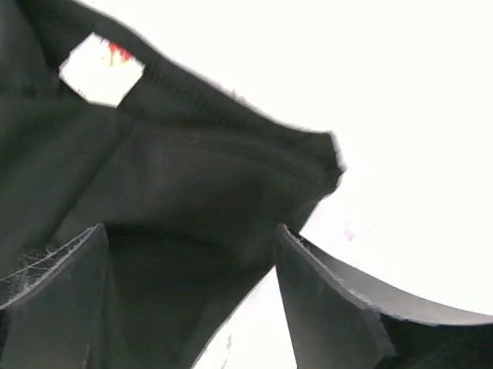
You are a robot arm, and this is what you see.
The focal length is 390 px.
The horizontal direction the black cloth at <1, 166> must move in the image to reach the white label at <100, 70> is right.
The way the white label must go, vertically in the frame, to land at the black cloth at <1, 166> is down.
